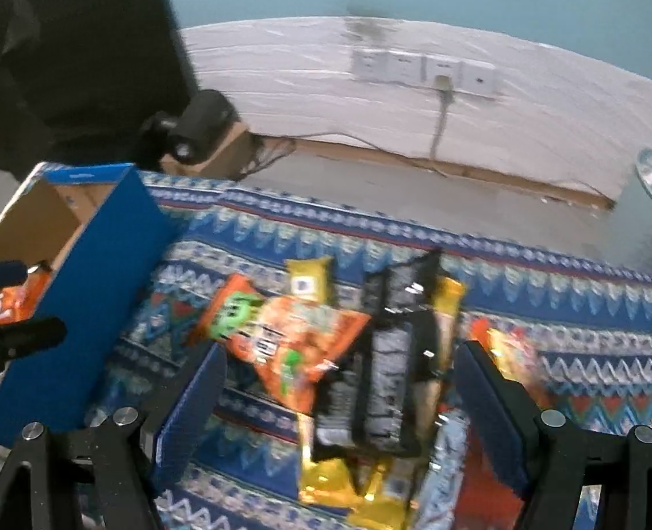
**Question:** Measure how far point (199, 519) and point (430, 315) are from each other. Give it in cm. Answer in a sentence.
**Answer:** Point (199, 519) and point (430, 315) sit about 25.0 centimetres from each other.

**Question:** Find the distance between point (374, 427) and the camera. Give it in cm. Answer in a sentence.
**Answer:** The depth of point (374, 427) is 20.0 centimetres.

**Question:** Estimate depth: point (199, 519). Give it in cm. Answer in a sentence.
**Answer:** In camera coordinates, point (199, 519) has a depth of 22.4 centimetres.

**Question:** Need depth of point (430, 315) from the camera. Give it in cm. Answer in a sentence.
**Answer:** The depth of point (430, 315) is 23.9 centimetres.

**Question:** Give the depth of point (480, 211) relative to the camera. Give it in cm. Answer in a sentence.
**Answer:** The estimated depth of point (480, 211) from the camera is 82.6 centimetres.

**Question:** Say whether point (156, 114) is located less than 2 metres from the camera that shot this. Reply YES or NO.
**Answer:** YES

